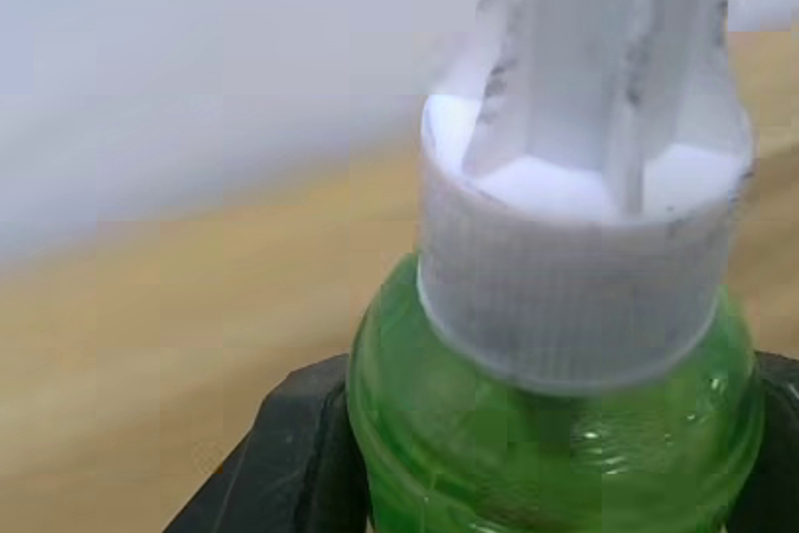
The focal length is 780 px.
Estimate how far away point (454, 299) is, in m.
0.061
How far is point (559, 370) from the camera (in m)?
0.060
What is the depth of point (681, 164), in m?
0.055
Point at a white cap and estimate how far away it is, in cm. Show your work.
Location: (586, 137)
Opposite edges: (425, 113), (746, 121)
Size in the image = √((746 − 425)² + (121 − 113)²) = 321 px
True size ≈ 2.4 cm
Depth = focal length × true size ÷ size in the image = 780 × 2.4 ÷ 321 = 5.8 cm
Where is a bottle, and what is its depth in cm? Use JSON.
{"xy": [557, 409], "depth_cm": 6.2}
